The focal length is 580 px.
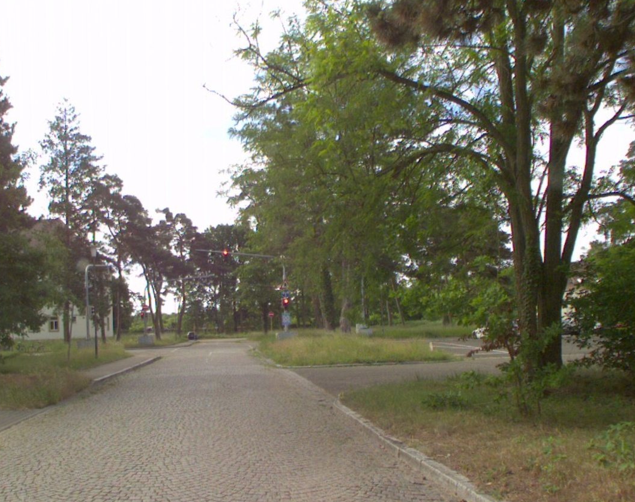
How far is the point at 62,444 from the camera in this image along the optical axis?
7.32 meters

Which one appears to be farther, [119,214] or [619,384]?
[119,214]

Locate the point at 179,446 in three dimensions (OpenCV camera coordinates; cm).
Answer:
(-180, 247, 709)

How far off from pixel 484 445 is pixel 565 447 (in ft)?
2.81

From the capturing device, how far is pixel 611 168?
43.0ft

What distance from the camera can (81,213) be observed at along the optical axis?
5628 centimetres

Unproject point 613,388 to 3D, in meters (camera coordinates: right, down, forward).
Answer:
(5.02, 2.43, 11.05)

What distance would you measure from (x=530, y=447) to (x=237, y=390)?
9.04 meters

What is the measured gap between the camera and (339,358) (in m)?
23.1

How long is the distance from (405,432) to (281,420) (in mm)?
2453

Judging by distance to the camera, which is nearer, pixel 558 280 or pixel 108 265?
pixel 558 280

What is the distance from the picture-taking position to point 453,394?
9188 millimetres

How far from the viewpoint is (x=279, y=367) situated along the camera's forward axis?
2329cm

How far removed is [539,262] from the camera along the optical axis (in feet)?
33.8

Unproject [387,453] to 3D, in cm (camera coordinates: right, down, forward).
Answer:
(82, 249, 726)

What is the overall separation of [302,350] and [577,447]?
20639 mm

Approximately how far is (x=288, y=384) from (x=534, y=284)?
7.60 metres

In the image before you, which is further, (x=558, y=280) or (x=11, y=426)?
(x=558, y=280)

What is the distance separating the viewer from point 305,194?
431 inches

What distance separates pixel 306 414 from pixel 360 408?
101 cm

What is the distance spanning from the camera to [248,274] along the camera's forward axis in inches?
2778

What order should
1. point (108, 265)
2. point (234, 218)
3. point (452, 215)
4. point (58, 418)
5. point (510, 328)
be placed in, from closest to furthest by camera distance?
1. point (510, 328)
2. point (58, 418)
3. point (452, 215)
4. point (234, 218)
5. point (108, 265)

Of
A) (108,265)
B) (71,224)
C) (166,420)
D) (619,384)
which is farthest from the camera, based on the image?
(71,224)
